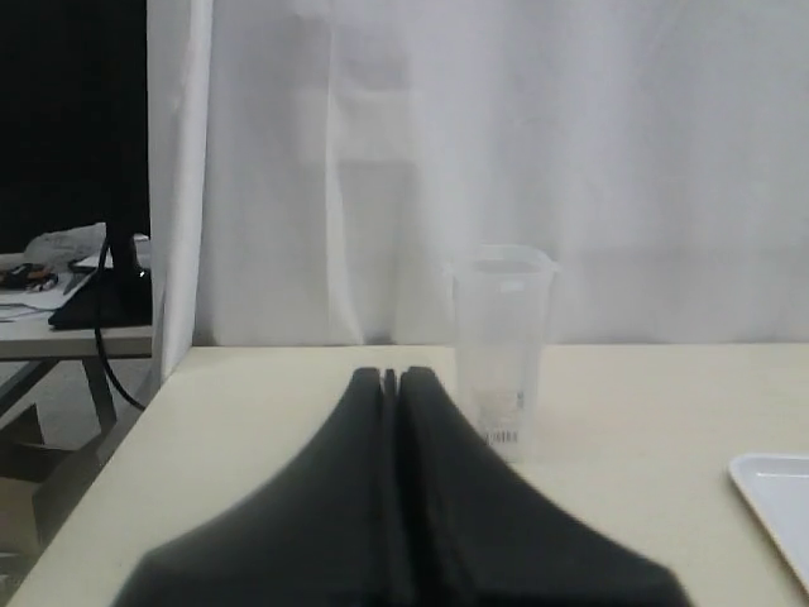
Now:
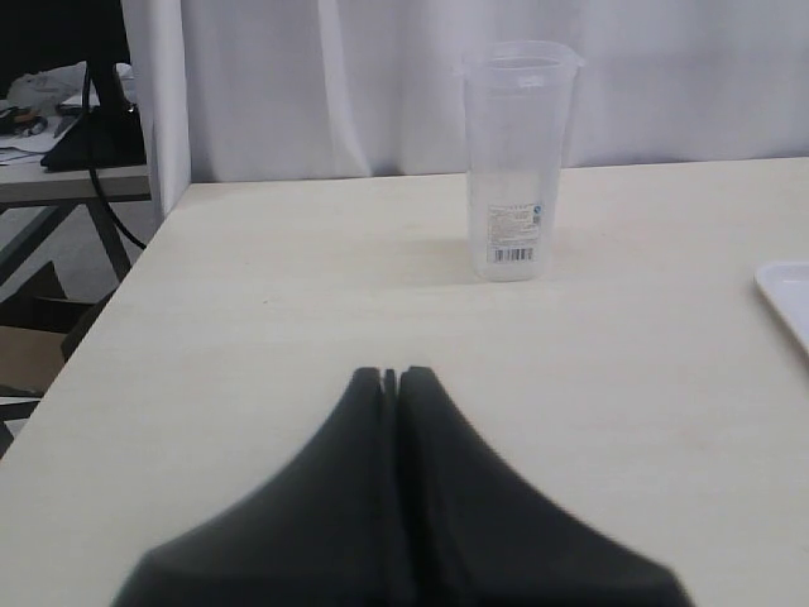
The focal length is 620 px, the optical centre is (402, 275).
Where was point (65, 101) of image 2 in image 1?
[80, 262]
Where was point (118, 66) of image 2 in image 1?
[135, 236]
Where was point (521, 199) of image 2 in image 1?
[505, 385]
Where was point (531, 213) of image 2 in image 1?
[515, 398]
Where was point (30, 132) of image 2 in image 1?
[41, 288]
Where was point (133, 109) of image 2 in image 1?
[143, 274]
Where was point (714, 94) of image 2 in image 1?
[681, 284]
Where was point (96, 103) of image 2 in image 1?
[110, 265]
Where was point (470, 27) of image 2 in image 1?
[459, 220]
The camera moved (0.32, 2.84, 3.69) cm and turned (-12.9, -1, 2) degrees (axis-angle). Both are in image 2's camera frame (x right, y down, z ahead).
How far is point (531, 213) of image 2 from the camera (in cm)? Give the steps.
Same point in image 1: (515, 398)
Lens distortion: small
With the camera's turn undone = (515, 398) rotated by (12.9, 1, -2) degrees = (526, 253)
Parallax in y = 253 − 213 = 40 px
Pixels from centre = 253 − 275 = -22 px
Depth = (focal length × move down − pixels from centre × move ahead) / parallax = (620 × 2.84 − (-22) × 3.69) / 40 = (1760.8 − (-81.18)) / 40 = 1841.98 / 40 = 46.0 cm
